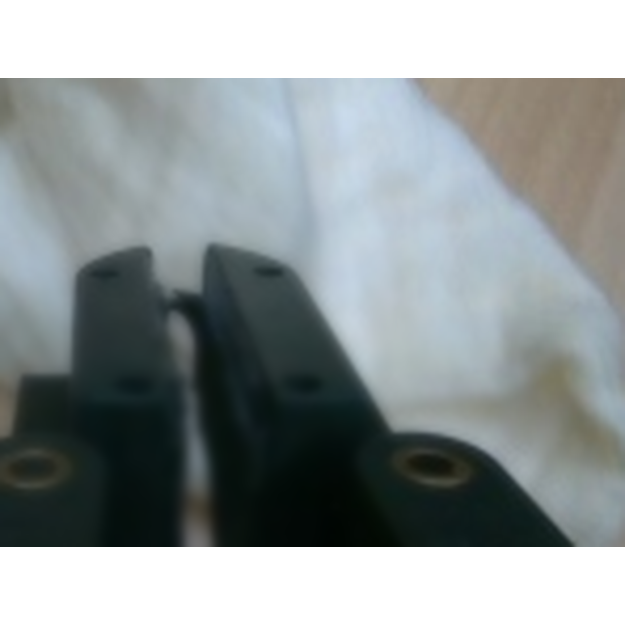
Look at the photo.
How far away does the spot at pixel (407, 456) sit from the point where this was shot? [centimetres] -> approx. 7.4 centimeters
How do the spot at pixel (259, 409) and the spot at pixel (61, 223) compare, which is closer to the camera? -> the spot at pixel (259, 409)
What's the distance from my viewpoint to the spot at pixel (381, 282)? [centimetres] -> approx. 18.1 centimeters
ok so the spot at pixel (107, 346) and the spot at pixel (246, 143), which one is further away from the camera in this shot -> the spot at pixel (246, 143)
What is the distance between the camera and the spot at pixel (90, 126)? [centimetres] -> approx. 16.3 centimeters
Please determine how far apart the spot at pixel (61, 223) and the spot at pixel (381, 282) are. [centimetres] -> approx. 6.2 centimeters
